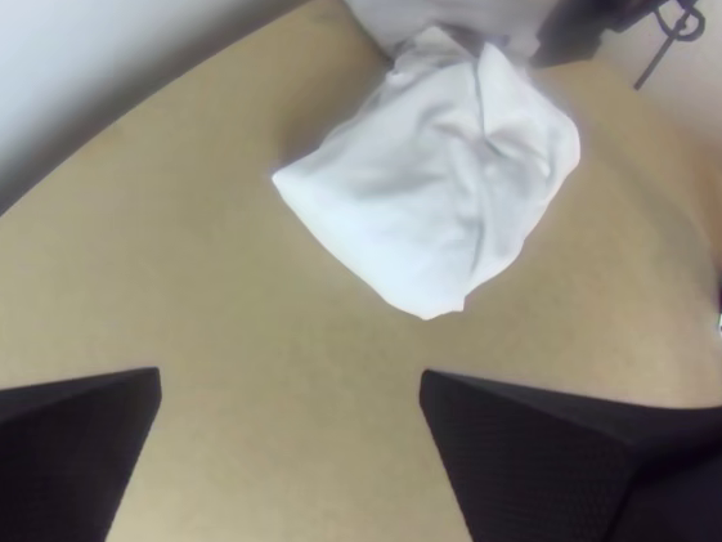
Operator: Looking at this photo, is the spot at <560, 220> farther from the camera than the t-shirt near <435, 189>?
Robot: yes
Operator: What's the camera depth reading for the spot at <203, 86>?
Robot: 16.0 in, roughly.
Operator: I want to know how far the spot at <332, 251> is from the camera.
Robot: Approximately 13.3 in.
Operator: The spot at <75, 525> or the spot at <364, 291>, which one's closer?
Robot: The spot at <75, 525> sits closer.
